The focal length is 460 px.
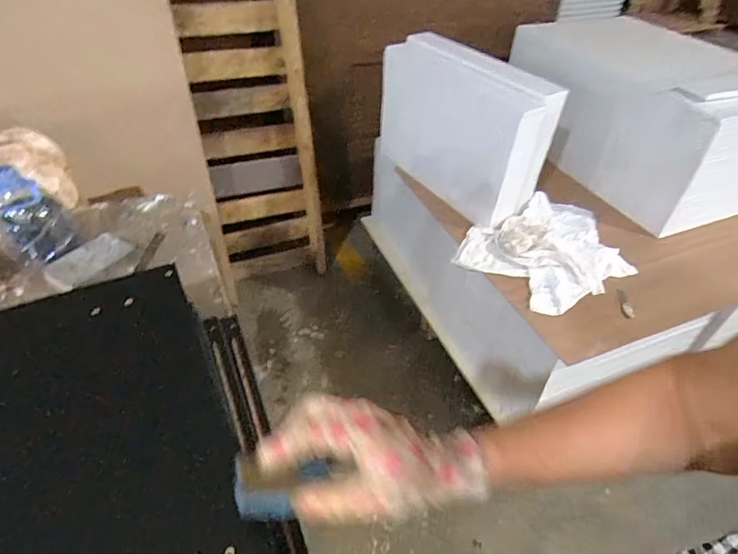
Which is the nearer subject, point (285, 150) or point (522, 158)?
point (522, 158)

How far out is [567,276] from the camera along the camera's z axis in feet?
4.107

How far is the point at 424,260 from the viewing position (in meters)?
1.733

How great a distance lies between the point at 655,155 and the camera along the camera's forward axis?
159.6cm

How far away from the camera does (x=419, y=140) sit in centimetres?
146.3

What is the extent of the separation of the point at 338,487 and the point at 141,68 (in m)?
1.514

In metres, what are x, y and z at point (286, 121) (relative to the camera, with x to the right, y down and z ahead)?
(-0.305, -0.572, 1.717)

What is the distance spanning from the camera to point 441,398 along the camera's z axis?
1.633m

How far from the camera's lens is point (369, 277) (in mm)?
2010

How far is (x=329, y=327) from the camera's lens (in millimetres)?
1788

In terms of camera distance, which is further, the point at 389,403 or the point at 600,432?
the point at 389,403

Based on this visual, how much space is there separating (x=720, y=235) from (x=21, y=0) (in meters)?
2.200

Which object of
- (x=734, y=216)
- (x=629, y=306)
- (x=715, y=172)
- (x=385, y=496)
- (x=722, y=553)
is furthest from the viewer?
(x=734, y=216)

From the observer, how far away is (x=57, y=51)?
4.502 ft

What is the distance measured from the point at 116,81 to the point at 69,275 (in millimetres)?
1096

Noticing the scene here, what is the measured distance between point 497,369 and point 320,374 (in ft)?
2.116

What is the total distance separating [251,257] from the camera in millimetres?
1914

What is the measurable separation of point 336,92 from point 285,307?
879 millimetres

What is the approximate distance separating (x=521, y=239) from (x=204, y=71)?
121.2 cm

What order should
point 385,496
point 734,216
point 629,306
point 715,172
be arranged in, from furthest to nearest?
point 734,216 > point 715,172 > point 629,306 > point 385,496

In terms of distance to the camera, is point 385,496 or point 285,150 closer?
point 385,496

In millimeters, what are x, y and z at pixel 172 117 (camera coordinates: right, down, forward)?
(-660, -535, 1568)

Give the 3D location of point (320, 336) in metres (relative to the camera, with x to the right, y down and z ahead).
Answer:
(-0.185, 0.225, 1.756)
